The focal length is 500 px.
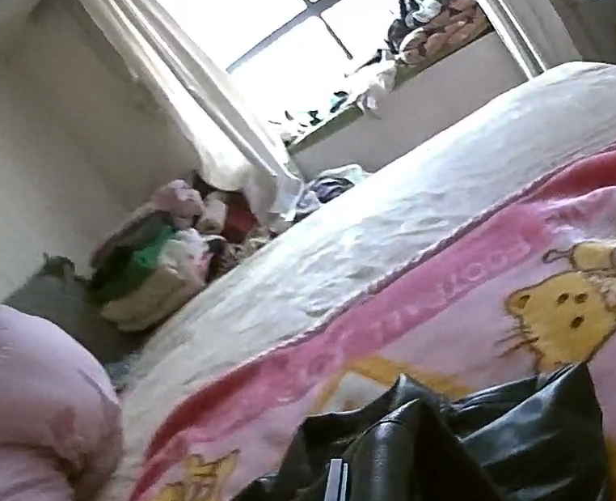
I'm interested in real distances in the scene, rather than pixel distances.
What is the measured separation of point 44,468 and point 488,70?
8.824ft

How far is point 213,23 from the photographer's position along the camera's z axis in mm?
3214

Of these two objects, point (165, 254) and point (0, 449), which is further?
point (165, 254)

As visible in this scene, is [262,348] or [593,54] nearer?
[262,348]

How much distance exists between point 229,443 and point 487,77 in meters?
2.513

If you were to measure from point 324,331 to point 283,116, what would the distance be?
2539mm

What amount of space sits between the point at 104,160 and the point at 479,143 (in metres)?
2.614

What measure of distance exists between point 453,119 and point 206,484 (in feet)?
8.198

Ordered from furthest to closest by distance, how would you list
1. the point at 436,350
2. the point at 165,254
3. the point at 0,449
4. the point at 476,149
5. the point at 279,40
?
the point at 279,40 > the point at 165,254 > the point at 476,149 > the point at 0,449 > the point at 436,350

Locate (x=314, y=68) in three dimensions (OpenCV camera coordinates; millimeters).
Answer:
(12, -1215, 3153)

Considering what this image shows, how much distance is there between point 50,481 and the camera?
0.801 meters

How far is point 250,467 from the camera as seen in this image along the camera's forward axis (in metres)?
0.559

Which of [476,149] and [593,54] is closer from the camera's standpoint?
[476,149]

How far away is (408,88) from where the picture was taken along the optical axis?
266.0cm

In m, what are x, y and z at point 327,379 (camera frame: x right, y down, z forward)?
(0.024, 0.161, 0.607)

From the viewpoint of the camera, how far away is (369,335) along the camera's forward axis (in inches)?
24.89

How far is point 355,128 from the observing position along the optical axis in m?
2.791

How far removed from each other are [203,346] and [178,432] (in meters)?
0.498

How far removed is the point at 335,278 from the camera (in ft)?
3.239

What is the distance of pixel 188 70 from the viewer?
8.755 ft

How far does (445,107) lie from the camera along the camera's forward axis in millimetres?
2647

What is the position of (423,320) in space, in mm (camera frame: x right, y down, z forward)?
(135, 81, 570)

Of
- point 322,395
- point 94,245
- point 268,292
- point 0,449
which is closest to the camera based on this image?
point 322,395
